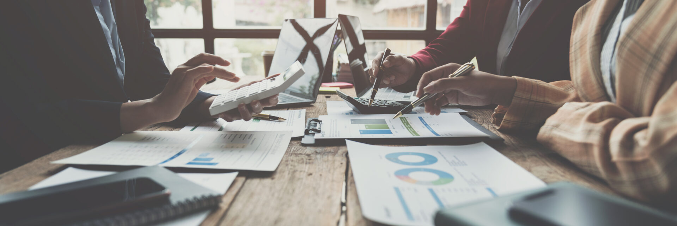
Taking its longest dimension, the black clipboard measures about 0.27 m.
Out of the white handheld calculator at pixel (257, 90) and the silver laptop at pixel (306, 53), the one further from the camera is the silver laptop.
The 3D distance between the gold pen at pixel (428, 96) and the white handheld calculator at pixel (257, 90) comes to 0.26 m.
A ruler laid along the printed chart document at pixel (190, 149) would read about 0.29 m.
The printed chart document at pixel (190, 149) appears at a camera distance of 0.50 m.
